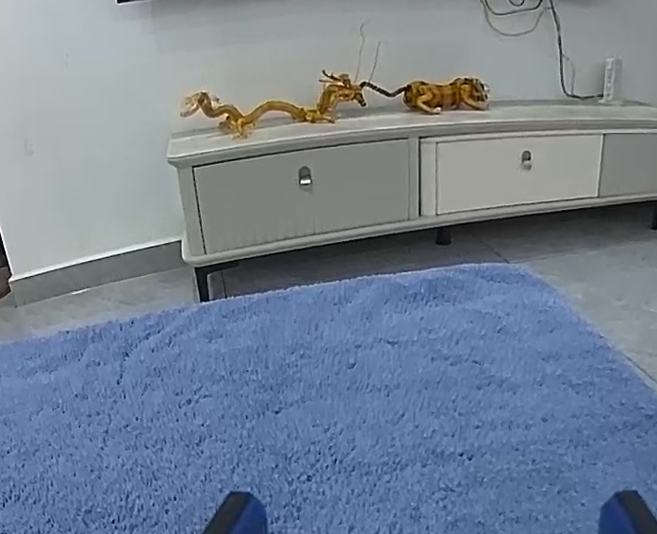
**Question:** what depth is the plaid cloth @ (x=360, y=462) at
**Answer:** not in this picture

**Question:** I'd like the distance from the camera to the blue cloth @ (x=302, y=417).
**Answer:** 13.2 inches

**Question:** Check whether point (x=438, y=114) lies at a greater depth than point (x=495, y=509). Return a boolean.
**Answer:** true

**Question:** Is the separation between point (x=238, y=392) and the camera under 5.9 inches? Return a boolean.
**Answer:** false

